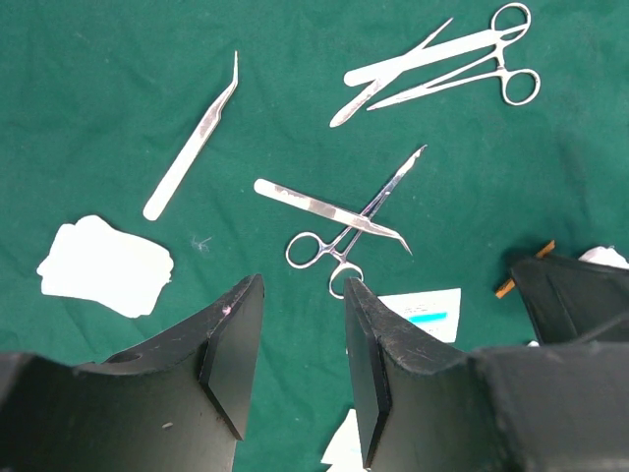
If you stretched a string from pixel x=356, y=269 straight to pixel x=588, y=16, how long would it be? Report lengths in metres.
I'd say 0.234 m.
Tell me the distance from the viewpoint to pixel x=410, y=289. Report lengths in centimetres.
Depth: 30.0 cm.
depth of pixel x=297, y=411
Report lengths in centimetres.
About 31.6 cm from the camera.
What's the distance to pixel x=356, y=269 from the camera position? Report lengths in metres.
It's roughly 0.287 m from the lens.
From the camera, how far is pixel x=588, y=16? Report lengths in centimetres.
Around 25.8 cm.
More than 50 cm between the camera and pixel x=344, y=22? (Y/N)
N
